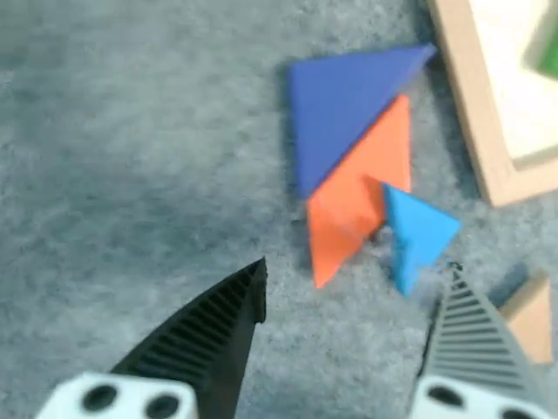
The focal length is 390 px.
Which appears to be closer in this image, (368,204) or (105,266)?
(368,204)

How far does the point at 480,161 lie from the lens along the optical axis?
129mm

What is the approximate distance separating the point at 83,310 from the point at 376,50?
0.16 m

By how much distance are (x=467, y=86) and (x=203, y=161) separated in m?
0.10

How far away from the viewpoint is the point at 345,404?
0.548ft

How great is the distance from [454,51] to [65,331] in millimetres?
195

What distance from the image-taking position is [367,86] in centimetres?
13.0

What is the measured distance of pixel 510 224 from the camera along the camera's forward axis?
140 millimetres

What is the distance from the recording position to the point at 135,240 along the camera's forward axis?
166 millimetres

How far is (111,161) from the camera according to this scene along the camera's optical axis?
160 millimetres

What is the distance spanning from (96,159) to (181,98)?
45 millimetres

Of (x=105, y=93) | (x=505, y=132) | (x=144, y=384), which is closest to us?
(x=144, y=384)

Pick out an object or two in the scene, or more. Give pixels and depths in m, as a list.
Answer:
- small light blue triangle (415, 231): 0.131 m
- dark blue triangle (345, 104): 0.132 m

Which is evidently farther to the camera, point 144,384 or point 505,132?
point 505,132

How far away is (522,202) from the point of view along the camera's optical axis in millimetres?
138

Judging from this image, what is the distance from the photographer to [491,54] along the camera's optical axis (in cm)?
12.8

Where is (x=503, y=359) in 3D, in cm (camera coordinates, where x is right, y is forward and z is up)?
(4.6, 8.1, -3.0)

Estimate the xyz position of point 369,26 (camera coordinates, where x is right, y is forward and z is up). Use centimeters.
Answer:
(3.1, 13.5, 6.2)
